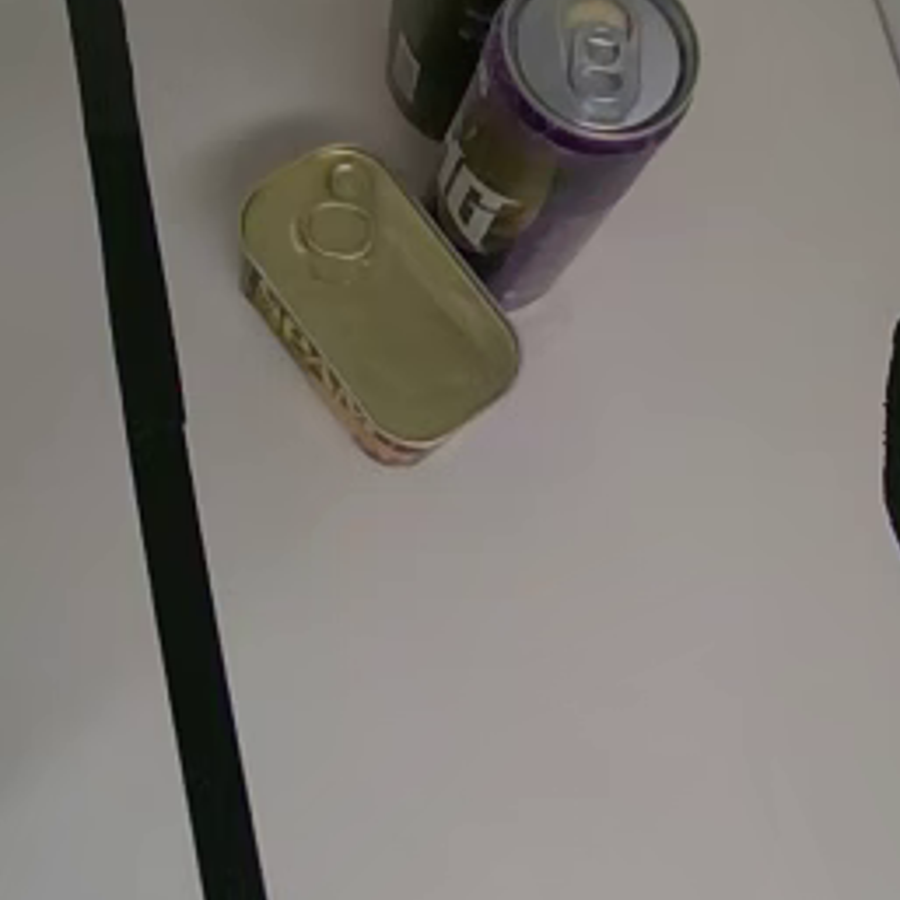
Query: the depth at the gold tin?
A) 76.5 cm
B) 43.7 cm
Result: B
Query: Would the gold tin go between two walls 3.8 cm apart?
A) No
B) Yes
Result: A
Query: What length does the gold tin have?
A) 43.3 cm
B) 4.8 cm
C) 20.8 cm
D) 10.0 cm
Result: D
